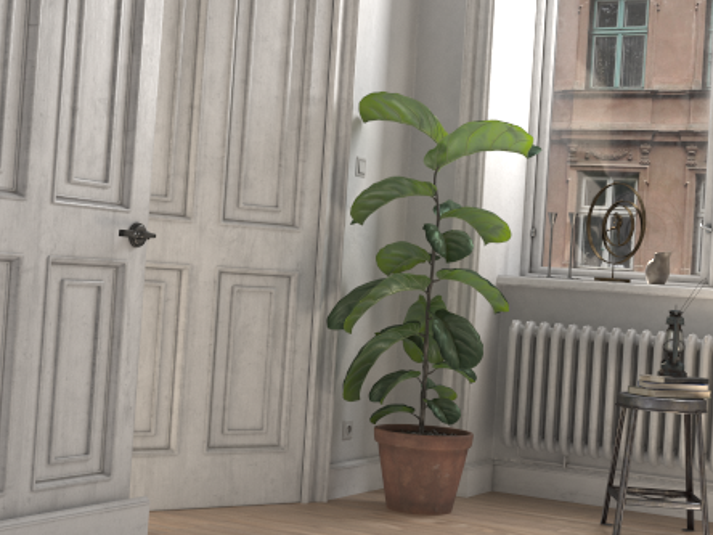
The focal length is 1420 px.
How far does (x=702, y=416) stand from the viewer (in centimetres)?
565

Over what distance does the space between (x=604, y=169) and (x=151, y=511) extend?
254cm

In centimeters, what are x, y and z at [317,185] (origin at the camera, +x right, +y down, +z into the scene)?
(-15, -32, 558)

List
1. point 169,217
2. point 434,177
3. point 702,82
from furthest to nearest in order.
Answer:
point 702,82, point 434,177, point 169,217

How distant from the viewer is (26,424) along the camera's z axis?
4.20 m

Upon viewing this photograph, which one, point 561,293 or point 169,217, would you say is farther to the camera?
point 561,293

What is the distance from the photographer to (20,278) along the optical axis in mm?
4128

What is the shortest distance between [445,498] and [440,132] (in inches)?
56.4

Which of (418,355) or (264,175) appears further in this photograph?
(418,355)

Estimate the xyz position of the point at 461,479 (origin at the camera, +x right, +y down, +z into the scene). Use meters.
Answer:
(0.44, 0.89, 6.02)

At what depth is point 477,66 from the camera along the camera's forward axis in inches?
239

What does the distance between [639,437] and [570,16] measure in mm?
1939

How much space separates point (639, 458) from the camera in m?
5.79

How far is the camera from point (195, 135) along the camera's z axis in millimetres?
5241

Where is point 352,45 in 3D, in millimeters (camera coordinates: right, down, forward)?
(-16, -884, 5658)

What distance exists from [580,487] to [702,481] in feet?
2.94

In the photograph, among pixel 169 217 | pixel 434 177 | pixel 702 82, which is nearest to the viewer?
pixel 169 217

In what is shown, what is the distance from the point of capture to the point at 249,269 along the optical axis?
212 inches

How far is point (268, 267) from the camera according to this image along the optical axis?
17.9ft

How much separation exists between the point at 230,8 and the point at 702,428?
2465mm

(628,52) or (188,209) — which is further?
(628,52)

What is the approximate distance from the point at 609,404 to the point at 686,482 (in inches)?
18.6

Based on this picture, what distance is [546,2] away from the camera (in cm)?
646
